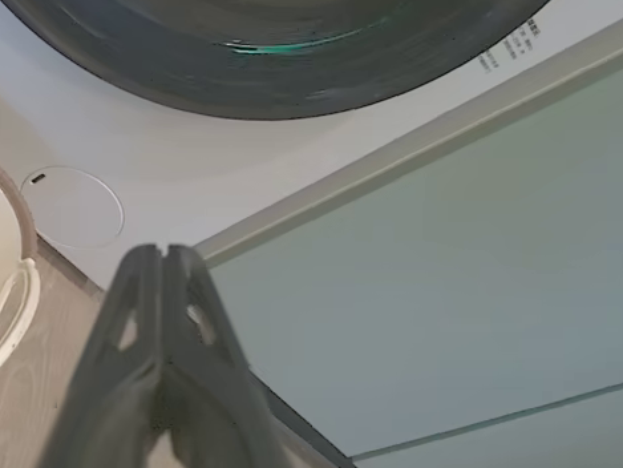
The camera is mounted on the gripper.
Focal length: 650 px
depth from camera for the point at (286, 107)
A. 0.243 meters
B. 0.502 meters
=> B.
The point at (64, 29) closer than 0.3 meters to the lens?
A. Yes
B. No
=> B.
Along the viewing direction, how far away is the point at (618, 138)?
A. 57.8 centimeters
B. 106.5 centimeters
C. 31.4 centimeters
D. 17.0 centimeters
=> A.
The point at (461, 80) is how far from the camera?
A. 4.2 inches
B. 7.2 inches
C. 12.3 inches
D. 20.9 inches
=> D.
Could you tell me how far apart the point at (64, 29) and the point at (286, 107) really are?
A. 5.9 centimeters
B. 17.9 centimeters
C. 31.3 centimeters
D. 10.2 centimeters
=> B.
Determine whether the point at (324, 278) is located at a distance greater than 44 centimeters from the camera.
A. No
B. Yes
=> B.
